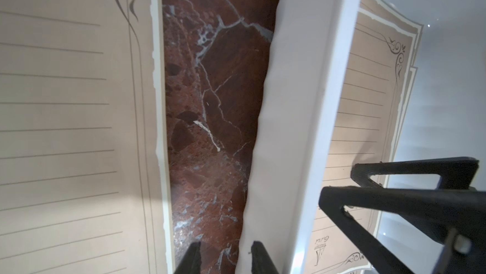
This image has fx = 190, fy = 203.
How far from the camera would you say the paper at pixel <66, 235> is?
Answer:
About 10.3 cm.
Is the paper at pixel <66, 235> sitting left or right of the fingertips?
Answer:
Left.
